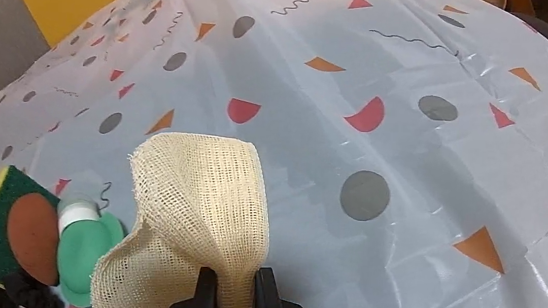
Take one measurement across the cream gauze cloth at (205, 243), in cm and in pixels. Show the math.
Physical size ≈ 5.2 cm
Opposite edges: (129, 234), (266, 251)
Size in the image = √((266 - 129)² + (251 - 234)²) = 138 px
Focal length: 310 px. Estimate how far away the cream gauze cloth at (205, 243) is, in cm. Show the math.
Depth = focal length × physical size / size in the image = 310 × 5.2 / 138 = 11.7 cm
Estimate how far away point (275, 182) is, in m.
0.201
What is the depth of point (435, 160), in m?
0.167
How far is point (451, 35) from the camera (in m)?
0.216
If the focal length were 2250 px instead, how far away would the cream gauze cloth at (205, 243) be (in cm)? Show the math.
Depth = focal length × physical size / size in the image = 2250 × 5.2 / 138 = 84.8 cm
